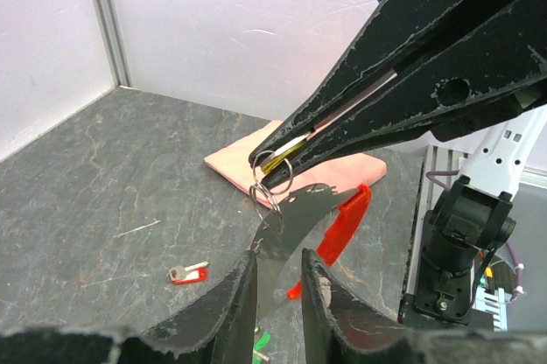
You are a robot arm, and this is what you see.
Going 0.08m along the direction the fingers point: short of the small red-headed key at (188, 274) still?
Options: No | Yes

Yes

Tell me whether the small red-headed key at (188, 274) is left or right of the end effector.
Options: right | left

left

